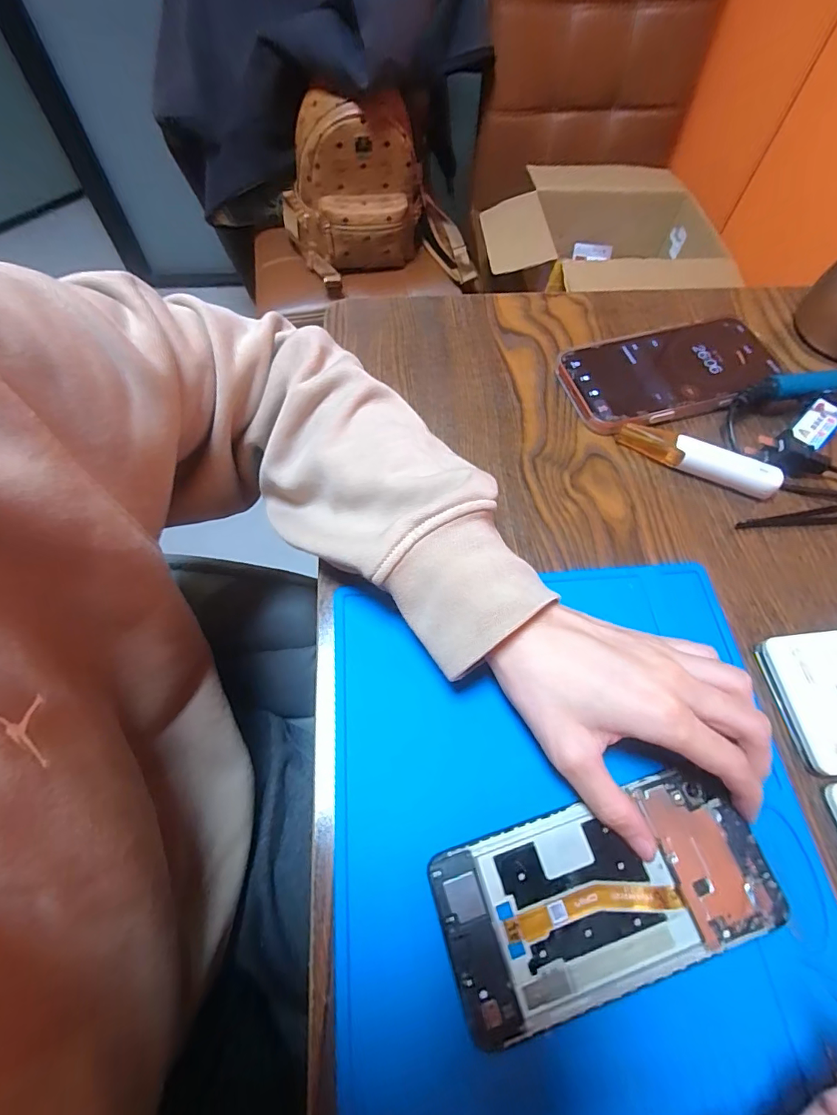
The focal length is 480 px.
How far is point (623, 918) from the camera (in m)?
0.212
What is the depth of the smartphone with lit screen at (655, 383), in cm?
36.8
